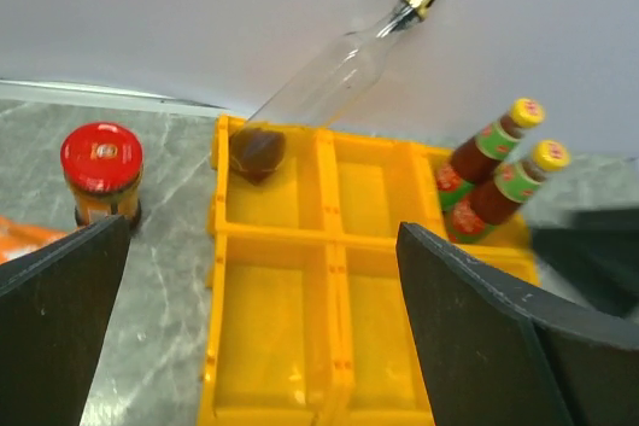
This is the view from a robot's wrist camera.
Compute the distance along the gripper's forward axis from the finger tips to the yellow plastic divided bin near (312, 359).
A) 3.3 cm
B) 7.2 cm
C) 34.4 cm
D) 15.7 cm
B) 7.2 cm
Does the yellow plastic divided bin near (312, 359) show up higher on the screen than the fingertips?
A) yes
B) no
B) no
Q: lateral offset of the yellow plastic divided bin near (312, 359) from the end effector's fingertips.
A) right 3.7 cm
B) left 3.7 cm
A) right 3.7 cm
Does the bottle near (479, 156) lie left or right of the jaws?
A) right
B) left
A) right
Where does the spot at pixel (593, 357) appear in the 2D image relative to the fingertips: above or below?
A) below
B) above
A) below
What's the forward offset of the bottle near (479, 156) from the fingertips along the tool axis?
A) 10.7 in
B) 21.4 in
A) 10.7 in
